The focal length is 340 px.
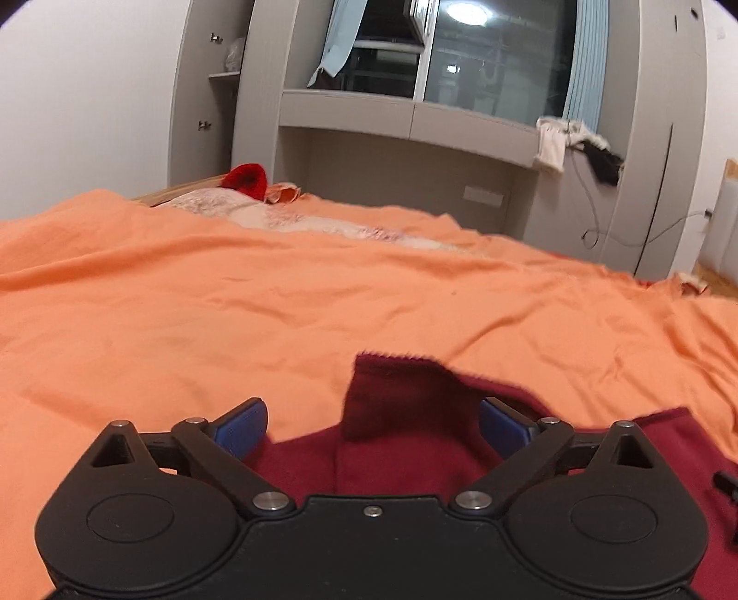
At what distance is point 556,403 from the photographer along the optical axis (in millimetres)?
288

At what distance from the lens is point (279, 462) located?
17.4 centimetres

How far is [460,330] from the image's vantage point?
0.367 metres

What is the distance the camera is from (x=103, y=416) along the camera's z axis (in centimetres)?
16.7

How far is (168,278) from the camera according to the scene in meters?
0.361

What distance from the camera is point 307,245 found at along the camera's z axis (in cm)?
49.7

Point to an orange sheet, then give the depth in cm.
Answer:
(230, 300), 35.2 cm

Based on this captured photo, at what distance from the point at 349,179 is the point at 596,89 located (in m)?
1.748

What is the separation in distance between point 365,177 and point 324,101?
66.0 cm

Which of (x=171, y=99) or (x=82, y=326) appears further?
(x=171, y=99)

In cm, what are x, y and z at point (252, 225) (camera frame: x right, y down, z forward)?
(-28.7, -21.8, 74.6)

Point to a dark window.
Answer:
[497, 56]

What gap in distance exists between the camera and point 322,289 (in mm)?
398

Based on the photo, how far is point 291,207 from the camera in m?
1.061

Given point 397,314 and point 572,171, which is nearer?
point 397,314

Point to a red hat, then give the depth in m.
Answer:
(246, 181), 1.067 m

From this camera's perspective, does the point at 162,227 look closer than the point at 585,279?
Yes

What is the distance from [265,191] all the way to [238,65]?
3.880 ft

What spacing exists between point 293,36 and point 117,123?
3.180 ft

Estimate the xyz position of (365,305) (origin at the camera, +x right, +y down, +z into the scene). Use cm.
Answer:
(-1.3, -1.6, 39.4)
